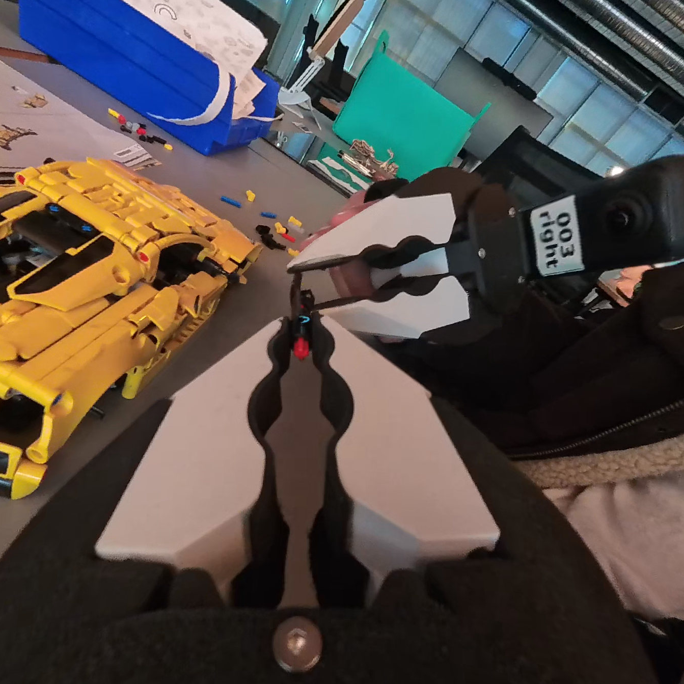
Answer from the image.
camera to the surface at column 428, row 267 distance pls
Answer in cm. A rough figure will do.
24cm.
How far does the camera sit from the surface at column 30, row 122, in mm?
347mm.
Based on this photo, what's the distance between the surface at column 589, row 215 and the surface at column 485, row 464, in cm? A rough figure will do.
19cm.
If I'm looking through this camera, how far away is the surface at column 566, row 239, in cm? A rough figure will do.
23cm.
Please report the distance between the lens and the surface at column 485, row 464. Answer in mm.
81mm.
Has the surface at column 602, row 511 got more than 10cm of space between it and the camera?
Yes.
